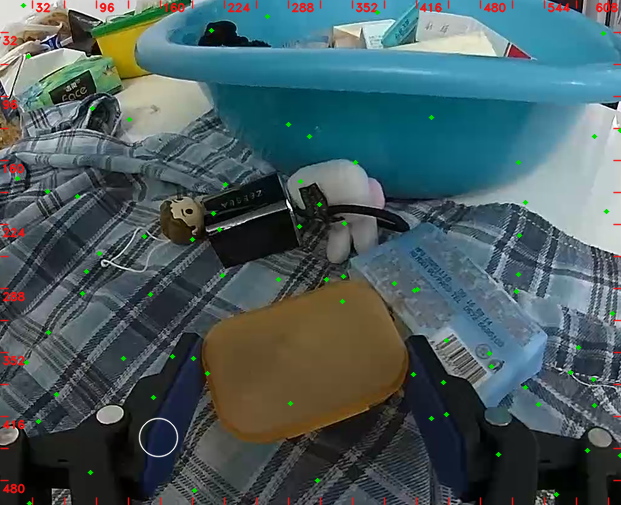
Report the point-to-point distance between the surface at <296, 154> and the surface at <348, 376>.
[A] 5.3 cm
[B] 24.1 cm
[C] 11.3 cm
C
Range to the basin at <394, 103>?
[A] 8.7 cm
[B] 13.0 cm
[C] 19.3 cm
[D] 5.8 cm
B
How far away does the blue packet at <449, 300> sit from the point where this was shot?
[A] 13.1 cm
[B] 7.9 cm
A
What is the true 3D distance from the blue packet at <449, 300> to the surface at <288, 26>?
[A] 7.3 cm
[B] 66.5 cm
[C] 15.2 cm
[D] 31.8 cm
D
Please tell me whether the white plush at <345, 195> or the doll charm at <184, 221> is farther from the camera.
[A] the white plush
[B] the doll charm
B
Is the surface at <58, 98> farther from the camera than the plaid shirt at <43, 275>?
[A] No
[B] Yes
B
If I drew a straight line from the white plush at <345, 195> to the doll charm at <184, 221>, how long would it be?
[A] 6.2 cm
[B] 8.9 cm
B
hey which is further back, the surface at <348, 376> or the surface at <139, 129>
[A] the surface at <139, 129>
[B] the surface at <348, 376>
A
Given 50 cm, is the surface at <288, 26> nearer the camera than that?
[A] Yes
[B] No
A
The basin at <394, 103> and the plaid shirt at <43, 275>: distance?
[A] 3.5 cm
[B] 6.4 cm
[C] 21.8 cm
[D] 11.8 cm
C
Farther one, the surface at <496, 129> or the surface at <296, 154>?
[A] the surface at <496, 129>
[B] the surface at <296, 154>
B
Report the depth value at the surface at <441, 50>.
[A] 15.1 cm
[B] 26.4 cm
A
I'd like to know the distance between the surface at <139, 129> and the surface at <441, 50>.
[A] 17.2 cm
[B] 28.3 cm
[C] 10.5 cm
B
